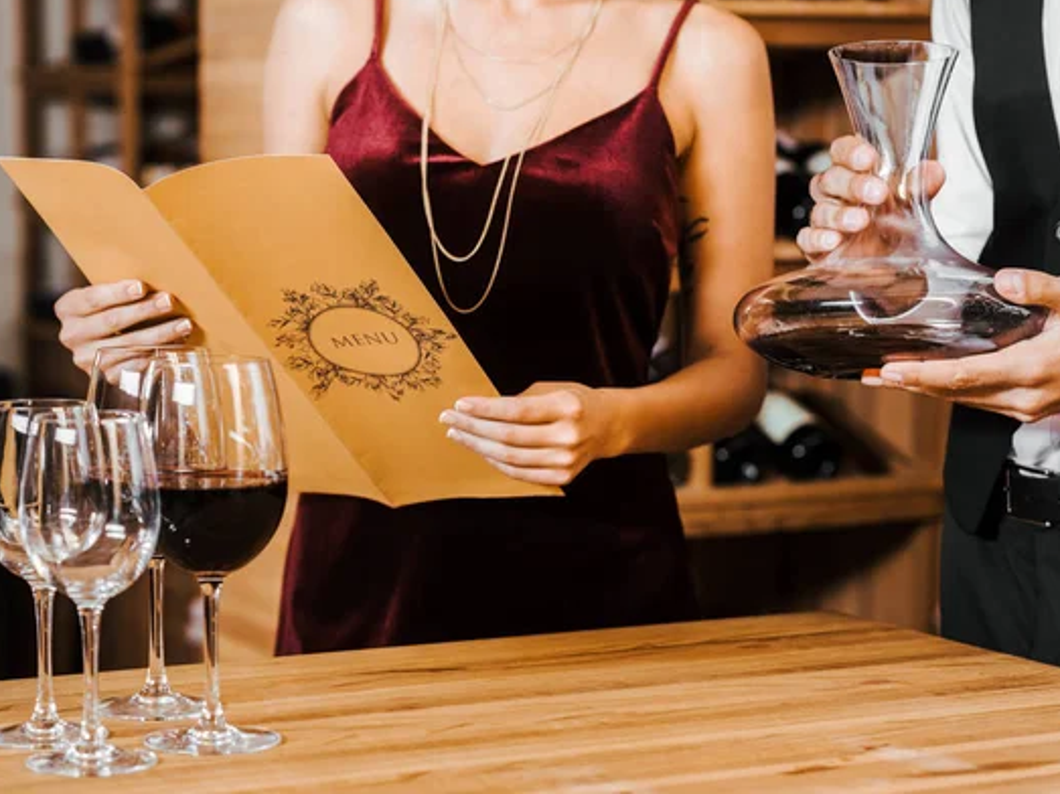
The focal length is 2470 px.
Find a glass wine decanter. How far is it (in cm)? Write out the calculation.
Location: (892, 252)
Opposite edges: (856, 377), (913, 45)
Size in pixels = sqrt((913 - 856)^2 + (377 - 45)^2) = 337 px
Actual size ≈ 18.5 cm
Depth = focal length * actual size / size in pixels = 2470 * 18.5 / 337 = 135.6 cm
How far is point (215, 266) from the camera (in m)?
1.397
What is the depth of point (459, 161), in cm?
169.2
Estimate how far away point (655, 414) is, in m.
1.589
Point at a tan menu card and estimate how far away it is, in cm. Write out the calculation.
Location: (292, 310)
Opposite edges: (1, 161), (556, 493)
Size in pixels = sqrt((556 - 1)^2 + (493 - 161)^2) = 647 px
Actual size ≈ 37.0 cm
Depth = focal length * actual size / size in pixels = 2470 * 37.0 / 647 = 141.3 cm
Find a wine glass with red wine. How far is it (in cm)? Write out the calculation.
Location: (219, 513)
Opposite edges: (211, 752), (228, 355)
Size in pixels = sqrt((228 - 211)^2 + (752 - 355)^2) = 397 px
Actual size ≈ 18.9 cm
Depth = focal length * actual size / size in pixels = 2470 * 18.9 / 397 = 117.6 cm
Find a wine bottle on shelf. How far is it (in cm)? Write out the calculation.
Location: (799, 438)
Opposite edges: (767, 393), (831, 477)
Size in pixels = sqrt((831 - 767)^2 + (477 - 393)^2) = 106 px
Actual size ≈ 11.4 cm
Depth = focal length * actual size / size in pixels = 2470 * 11.4 / 106 = 265.6 cm
